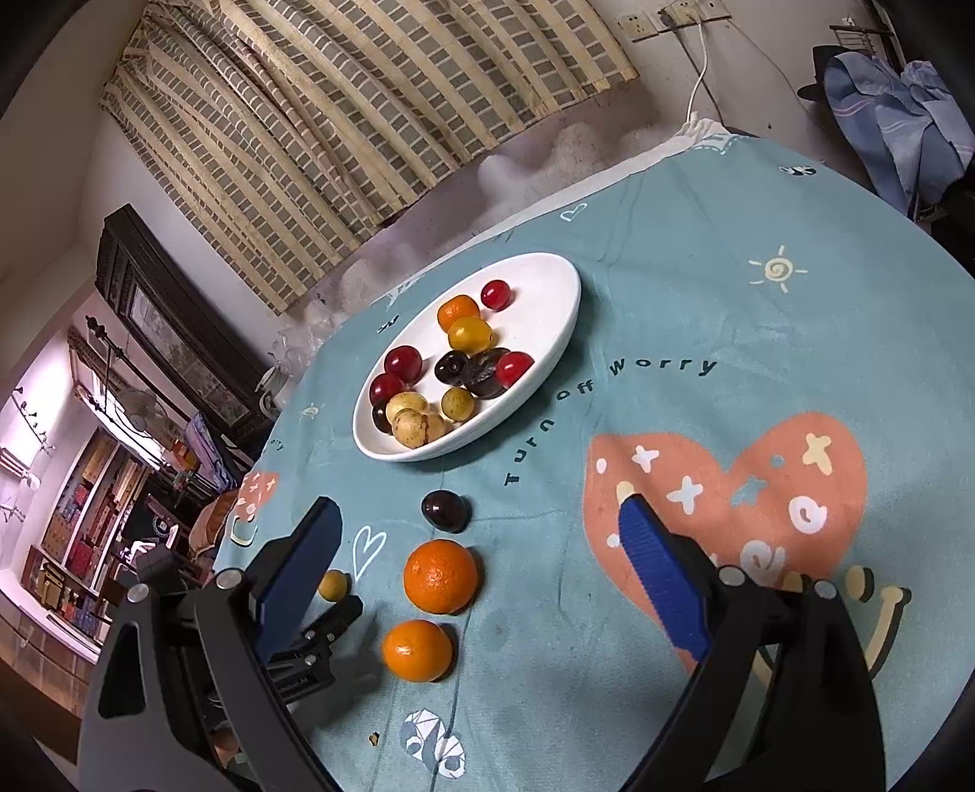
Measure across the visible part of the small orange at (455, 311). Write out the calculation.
Real span ≈ 4.5 cm
Edge pixels: (437, 320), (476, 302)
Span in the image = √((476 − 437)² + (320 − 302)²) = 43 px
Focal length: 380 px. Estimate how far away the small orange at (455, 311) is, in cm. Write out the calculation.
Depth = focal length × real span / span in the image = 380 × 4.5 / 43 = 39.8 cm
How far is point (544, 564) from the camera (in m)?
0.18
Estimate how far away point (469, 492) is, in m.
0.26
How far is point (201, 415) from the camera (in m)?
1.62
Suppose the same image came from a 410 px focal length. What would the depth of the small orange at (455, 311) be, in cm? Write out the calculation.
Depth = focal length × real span / span in the image = 410 × 4.5 / 43 = 42.9 cm
